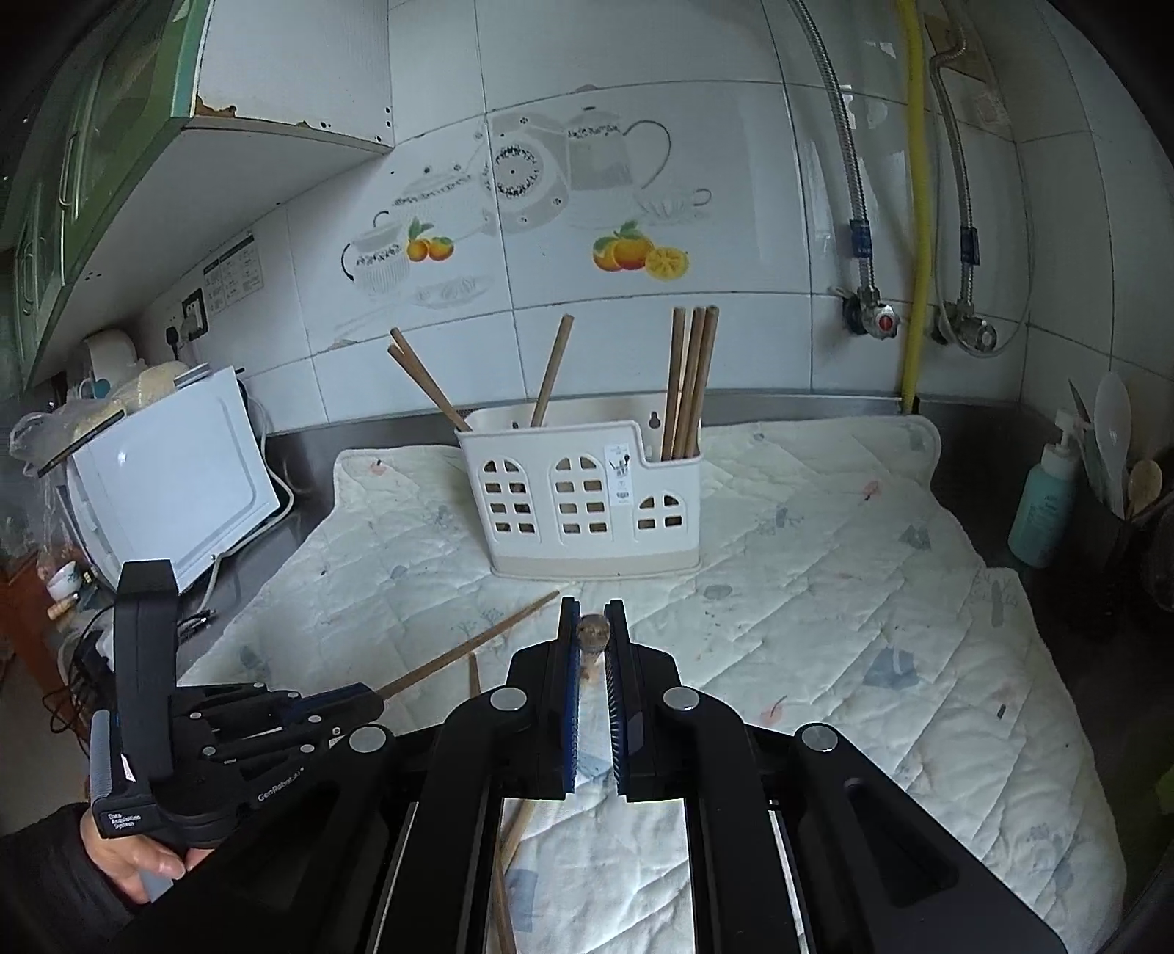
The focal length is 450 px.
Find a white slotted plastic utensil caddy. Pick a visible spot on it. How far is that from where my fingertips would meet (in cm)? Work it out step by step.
Where the fingertips would meet: pixel (589, 623), depth ≈ 12.9 cm
White slotted plastic utensil caddy: pixel (577, 498), depth ≈ 35.7 cm
Ahead = object depth - fingertip depth = 35.7 - 12.9 = 22.8 cm
Right of the fingertips ≈ -0.8 cm
Down from the fingertips ≈ -3.7 cm
Straight-line distance = sqrt(ahead^2 + right^2 + down^2) = sqrt(22.8^2 + (-0.8)^2 + (-3.7)^2) = 23.1 cm
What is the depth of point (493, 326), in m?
0.49
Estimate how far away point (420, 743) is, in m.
0.07
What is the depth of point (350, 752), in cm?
6.1
